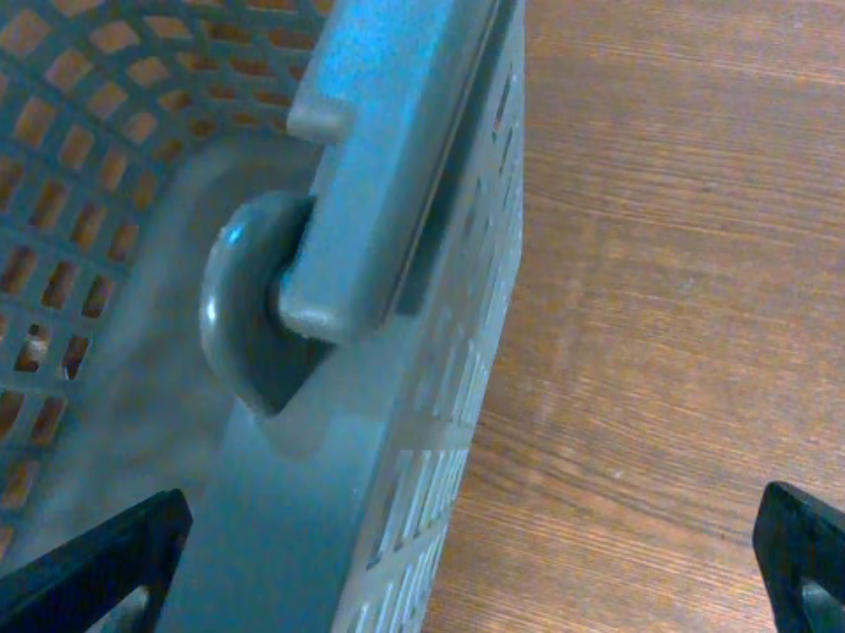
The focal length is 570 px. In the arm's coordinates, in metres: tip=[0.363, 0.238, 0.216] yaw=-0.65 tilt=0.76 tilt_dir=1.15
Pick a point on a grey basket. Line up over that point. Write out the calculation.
Grey basket: at (108, 111)
Going straight down, the gripper lands at: (563, 493)
Gap right in the image ~ -0.236 m
Gap up in the image ~ 0.198 m
Image right, in the arm's axes = (cos(yaw), sin(yaw)) = (cos(-0.65), sin(-0.65)) = (0.796, -0.605)
Image up, in the arm's axes = (-sin(yaw), cos(yaw)) = (0.605, 0.796)
Move = gap right * image right + gap up * image up = -0.236 * (0.796, -0.605) + 0.198 * (0.605, 0.796) = (-0.068, 0.300) m
Goal = tip + move = (0.363, 0.238) + (-0.068, 0.300) = (0.295, 0.538) m
Distance to move = sqrt((-0.068)**2 + 0.300**2) = 0.308 m
Lined up already (within 0.02 m)? 0.308 >= 0.02, so no
